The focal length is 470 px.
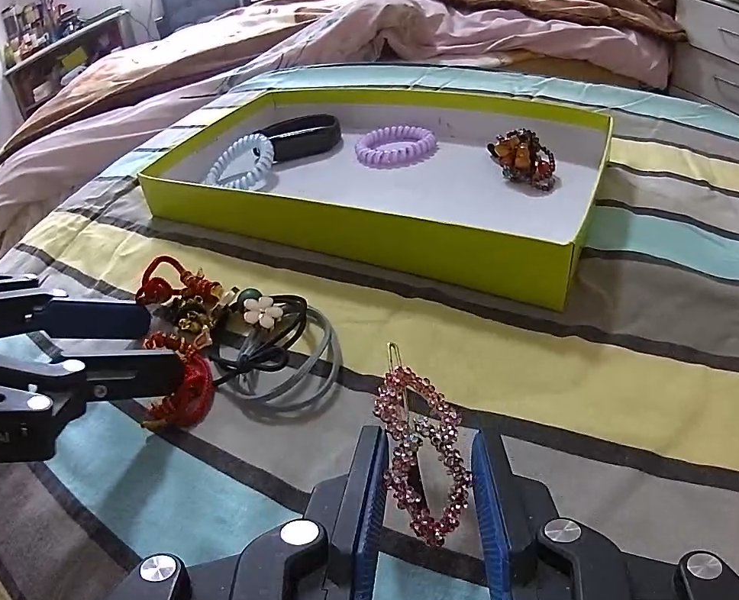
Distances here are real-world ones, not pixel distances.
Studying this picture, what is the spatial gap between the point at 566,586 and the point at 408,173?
0.252 metres

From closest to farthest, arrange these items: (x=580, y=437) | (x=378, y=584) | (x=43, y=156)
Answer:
1. (x=378, y=584)
2. (x=580, y=437)
3. (x=43, y=156)

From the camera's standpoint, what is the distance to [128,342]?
21.7cm

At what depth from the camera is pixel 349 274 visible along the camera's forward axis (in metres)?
0.223

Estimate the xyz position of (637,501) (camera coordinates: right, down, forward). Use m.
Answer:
(0.082, 0.063, 0.120)

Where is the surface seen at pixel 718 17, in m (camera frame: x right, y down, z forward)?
(0.832, -0.732, 0.765)

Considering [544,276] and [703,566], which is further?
[544,276]

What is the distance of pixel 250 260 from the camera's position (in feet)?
0.808

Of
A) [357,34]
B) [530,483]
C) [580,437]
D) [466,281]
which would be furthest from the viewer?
[357,34]

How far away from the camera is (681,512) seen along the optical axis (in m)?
0.112

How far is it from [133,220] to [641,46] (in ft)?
3.886

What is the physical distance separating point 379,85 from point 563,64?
75.1 centimetres

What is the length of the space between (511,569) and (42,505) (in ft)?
0.625

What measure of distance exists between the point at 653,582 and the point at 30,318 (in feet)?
0.782

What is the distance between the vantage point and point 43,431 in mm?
111

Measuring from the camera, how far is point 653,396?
145 mm

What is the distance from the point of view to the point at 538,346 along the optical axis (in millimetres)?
173

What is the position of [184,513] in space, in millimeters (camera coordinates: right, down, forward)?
(-67, 73, 144)

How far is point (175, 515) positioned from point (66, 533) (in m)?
0.056

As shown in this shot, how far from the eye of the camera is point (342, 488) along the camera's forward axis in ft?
0.308

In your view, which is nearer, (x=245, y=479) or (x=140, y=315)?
(x=245, y=479)

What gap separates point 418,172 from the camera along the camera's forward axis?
11.06 inches

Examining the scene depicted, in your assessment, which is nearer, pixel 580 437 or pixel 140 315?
pixel 580 437
